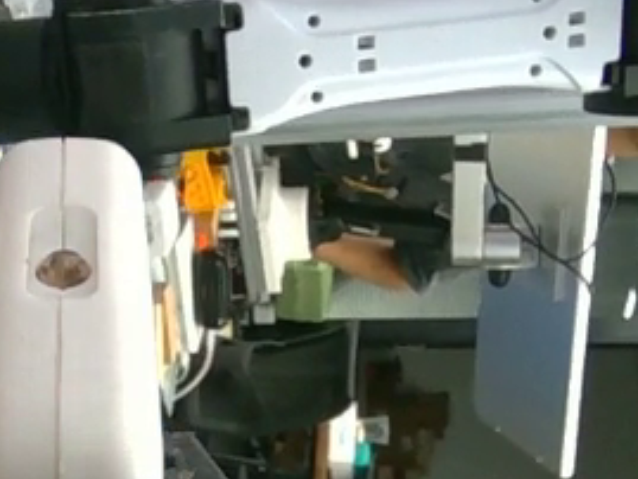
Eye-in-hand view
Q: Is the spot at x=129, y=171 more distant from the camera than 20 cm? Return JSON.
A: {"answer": false}
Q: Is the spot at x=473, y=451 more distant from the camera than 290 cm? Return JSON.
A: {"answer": true}
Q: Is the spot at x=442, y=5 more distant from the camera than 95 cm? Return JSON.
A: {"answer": false}
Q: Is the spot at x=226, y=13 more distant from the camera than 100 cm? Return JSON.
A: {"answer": false}
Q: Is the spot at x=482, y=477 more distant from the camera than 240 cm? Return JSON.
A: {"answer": true}
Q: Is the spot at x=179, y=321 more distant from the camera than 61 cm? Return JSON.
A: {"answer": true}
